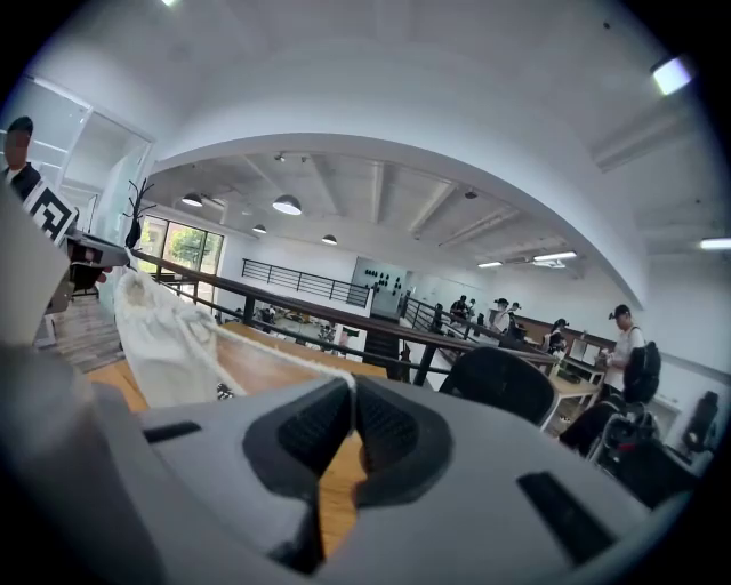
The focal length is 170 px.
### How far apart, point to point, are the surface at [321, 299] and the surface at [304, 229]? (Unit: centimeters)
273.0 centimeters

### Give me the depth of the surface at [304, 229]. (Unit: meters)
6.039 meters

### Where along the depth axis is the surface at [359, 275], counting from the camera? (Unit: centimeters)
623.7 centimeters

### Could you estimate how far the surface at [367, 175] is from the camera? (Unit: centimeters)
353.3 centimeters

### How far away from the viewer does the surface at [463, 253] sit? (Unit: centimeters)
567.1 centimeters

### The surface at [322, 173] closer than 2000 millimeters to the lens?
No

